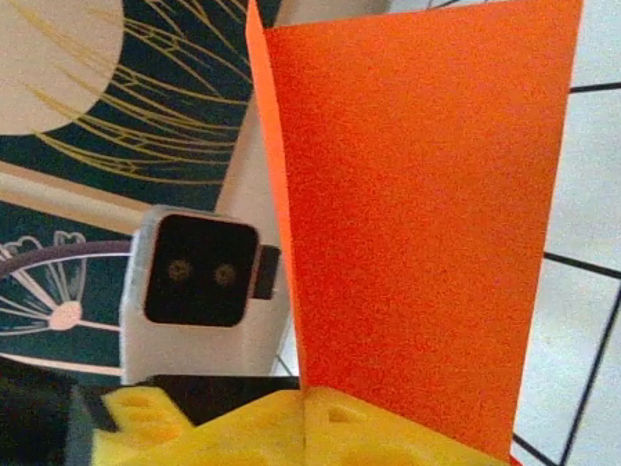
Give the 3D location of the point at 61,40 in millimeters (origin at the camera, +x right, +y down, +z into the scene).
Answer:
(-280, -216, 595)

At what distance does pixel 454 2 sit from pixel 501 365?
43.5cm

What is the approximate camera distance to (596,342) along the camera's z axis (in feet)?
0.897

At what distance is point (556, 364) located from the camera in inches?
11.45

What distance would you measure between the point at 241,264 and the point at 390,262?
0.091 metres

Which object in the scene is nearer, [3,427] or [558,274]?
[3,427]

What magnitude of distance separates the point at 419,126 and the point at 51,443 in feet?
0.664

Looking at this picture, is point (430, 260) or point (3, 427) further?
point (3, 427)

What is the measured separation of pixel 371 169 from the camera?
126mm

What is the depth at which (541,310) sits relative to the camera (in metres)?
0.310

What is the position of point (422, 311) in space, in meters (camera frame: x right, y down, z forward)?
(0.027, 0.019, 0.132)

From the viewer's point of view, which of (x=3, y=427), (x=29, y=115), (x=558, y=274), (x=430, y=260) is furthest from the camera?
(x=29, y=115)

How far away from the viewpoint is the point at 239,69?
657 mm

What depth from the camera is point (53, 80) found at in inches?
23.55

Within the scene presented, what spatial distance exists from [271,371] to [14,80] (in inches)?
17.62

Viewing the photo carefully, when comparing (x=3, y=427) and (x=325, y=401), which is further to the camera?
(x=3, y=427)

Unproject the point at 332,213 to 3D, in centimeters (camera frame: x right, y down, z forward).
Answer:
(0.5, -0.5, 12.7)

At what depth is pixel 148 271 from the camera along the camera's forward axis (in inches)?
7.47

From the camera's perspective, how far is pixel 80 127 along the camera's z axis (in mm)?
615

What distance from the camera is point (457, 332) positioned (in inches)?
5.33

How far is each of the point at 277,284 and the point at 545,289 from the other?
428 mm

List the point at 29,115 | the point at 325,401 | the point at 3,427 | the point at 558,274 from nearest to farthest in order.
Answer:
the point at 325,401 → the point at 3,427 → the point at 558,274 → the point at 29,115

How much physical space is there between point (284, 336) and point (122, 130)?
1.021 feet
